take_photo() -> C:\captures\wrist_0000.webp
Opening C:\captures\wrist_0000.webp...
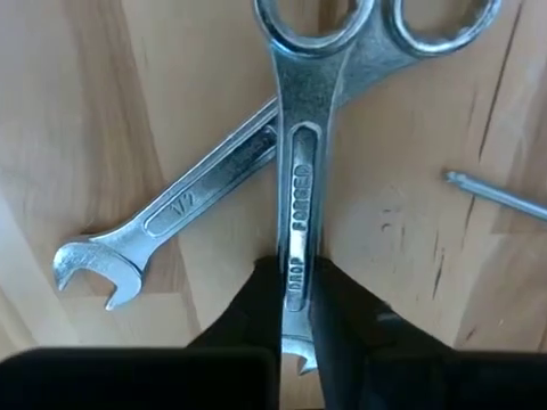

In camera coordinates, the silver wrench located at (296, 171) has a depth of 82 millimetres.
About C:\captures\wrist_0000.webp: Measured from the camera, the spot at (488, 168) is 86 millimetres away.
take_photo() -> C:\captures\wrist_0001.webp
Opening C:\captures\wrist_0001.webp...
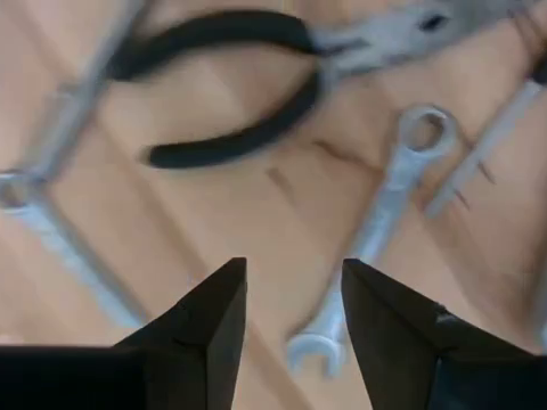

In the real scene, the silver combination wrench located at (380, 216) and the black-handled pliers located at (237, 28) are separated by 93 millimetres, point to point.
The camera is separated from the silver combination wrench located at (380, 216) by 154 millimetres.
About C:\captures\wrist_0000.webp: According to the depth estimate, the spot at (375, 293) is 106 millimetres from the camera.
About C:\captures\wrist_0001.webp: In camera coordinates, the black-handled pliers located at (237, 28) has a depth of 136 millimetres.
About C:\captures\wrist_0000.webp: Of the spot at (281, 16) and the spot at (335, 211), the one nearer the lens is the spot at (281, 16).
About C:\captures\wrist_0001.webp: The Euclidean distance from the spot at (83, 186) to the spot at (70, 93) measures 39 millimetres.
